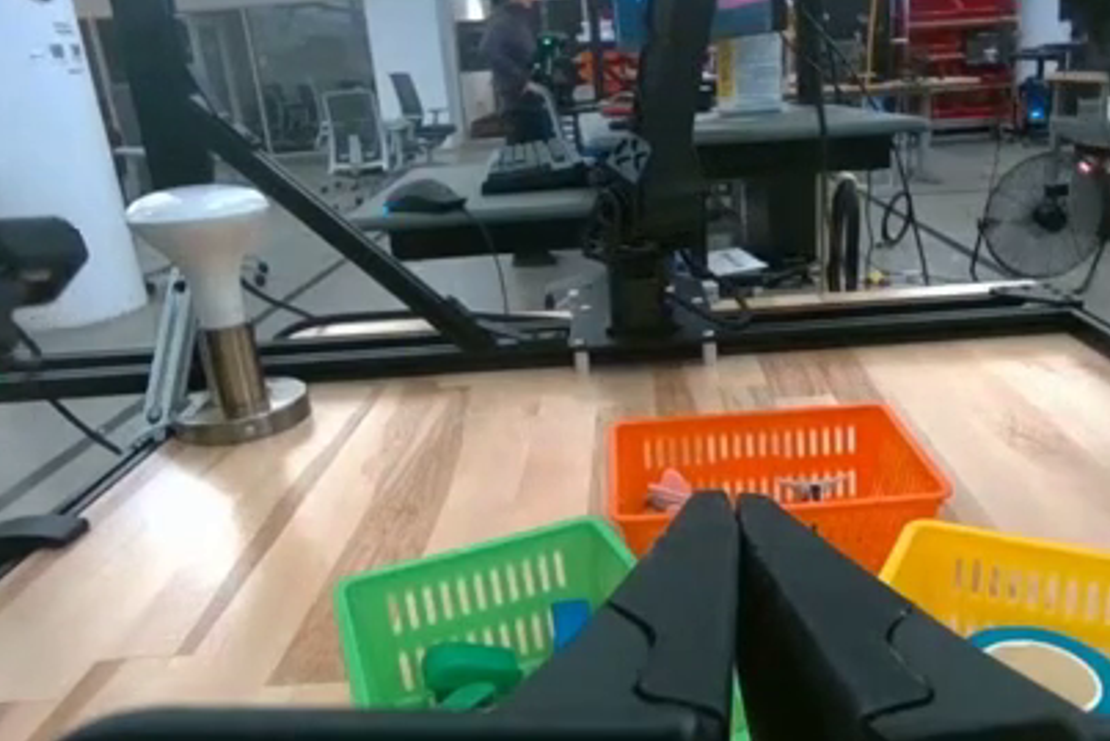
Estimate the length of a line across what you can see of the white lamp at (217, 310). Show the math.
Actual size ≈ 17.8 cm
Edge pixels: (193, 190), (243, 438)
Size in the image = sqrt((243 - 193)^2 + (438 - 190)^2) = 253 px
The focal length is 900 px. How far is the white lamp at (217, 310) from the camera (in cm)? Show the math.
Depth = focal length * actual size / size in the image = 900 * 17.8 / 253 = 63.3 cm
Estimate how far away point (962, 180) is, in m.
3.985
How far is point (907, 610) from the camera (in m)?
0.073
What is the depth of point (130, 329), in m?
3.395
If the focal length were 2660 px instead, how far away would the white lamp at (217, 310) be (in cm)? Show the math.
Depth = focal length * actual size / size in the image = 2660 * 17.8 / 253 = 187.1 cm
